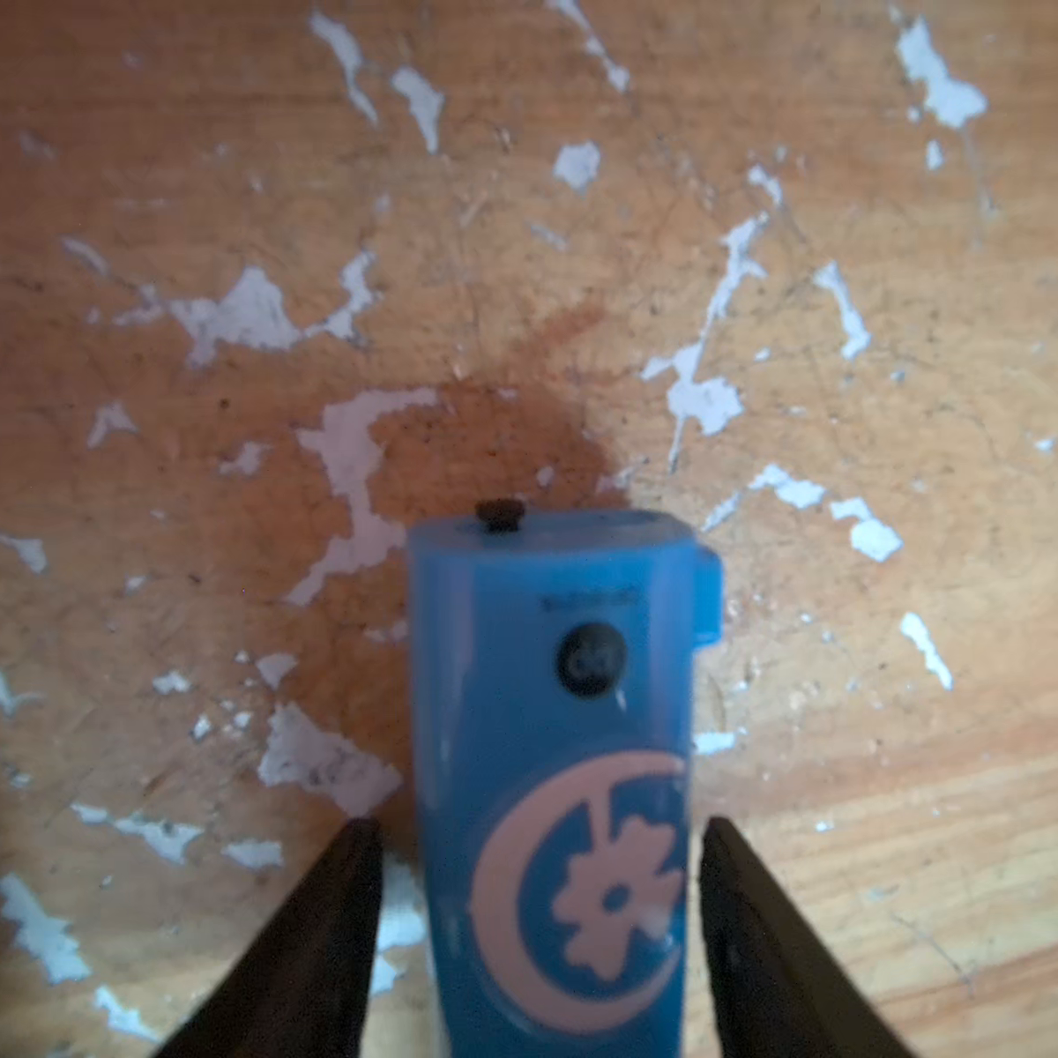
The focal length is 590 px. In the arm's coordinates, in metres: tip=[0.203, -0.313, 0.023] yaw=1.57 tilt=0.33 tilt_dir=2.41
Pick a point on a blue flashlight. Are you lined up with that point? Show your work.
Blue flashlight: at (552, 732)
Spot straight below the gripper: (534, 846)
Offset right in the image: about -0.004 m
Offset up in the image: about 0.035 m
Image right, in the arm's axes = (cos(yaw), sin(yaw)) = (cos(1.57), sin(1.57)) = (0.001, 1.000)
Image up, in the arm's axes = (-sin(yaw), cos(yaw)) = (-1.000, 0.001)
Move = offset right * image right + offset up * image up = -0.004 * (0.001, 1.000) + 0.035 * (-1.000, 0.001) = (-0.035, -0.004) m
Goal = tip + move = (0.203, -0.313) + (-0.035, -0.004) = (0.168, -0.317) m
Length of the move = sqrt((-0.035)^2 + (-0.004)^2) = 0.035 m
Lined up (within 0.02 m)? 0.035 >= 0.02, so no
